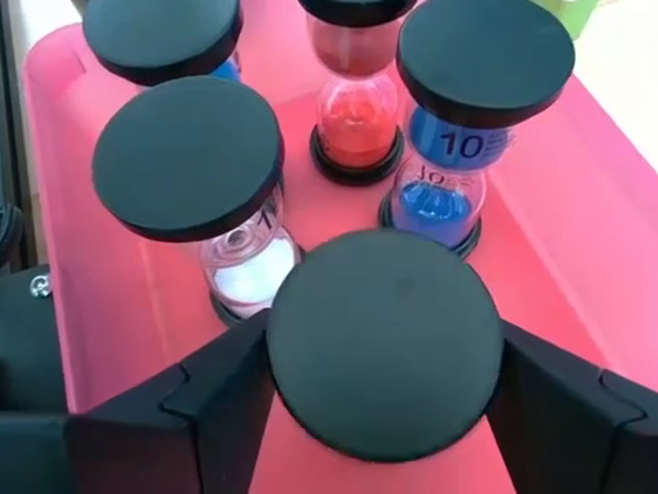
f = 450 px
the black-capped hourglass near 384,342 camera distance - 7.9 cm.
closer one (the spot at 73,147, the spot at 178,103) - The spot at 178,103.
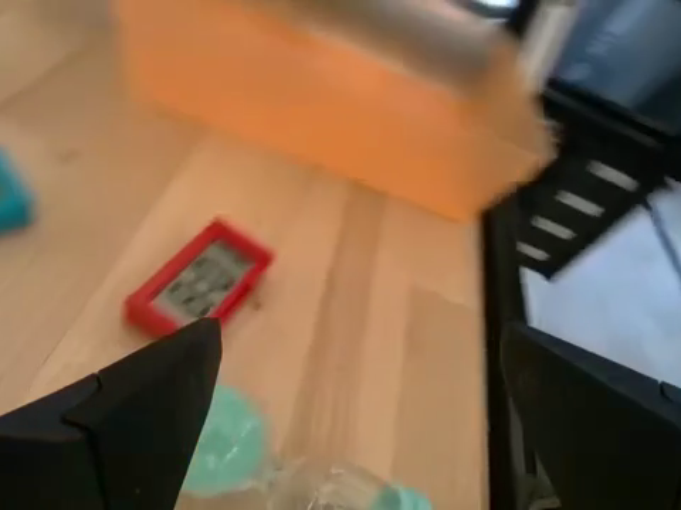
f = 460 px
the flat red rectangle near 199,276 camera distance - 19.6 cm.
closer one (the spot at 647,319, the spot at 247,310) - The spot at 247,310.
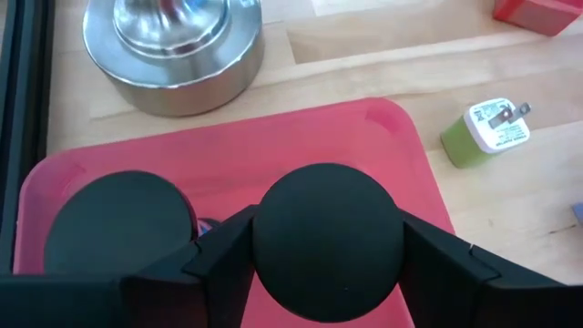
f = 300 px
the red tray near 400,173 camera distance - 16.7 cm.
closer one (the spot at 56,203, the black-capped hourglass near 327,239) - The black-capped hourglass near 327,239.
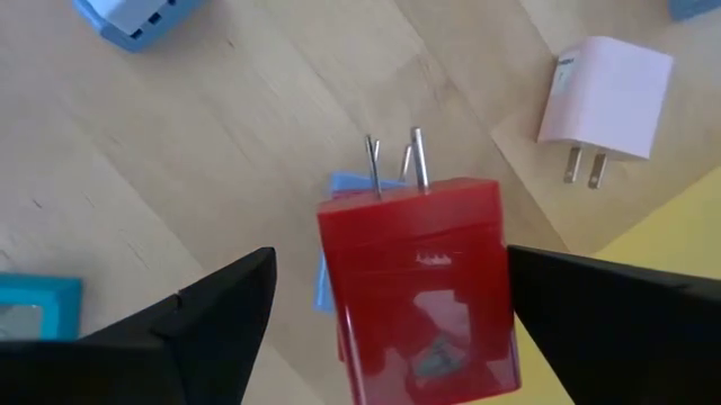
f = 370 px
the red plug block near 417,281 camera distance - 8.9 cm.
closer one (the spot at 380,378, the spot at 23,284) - The spot at 380,378.
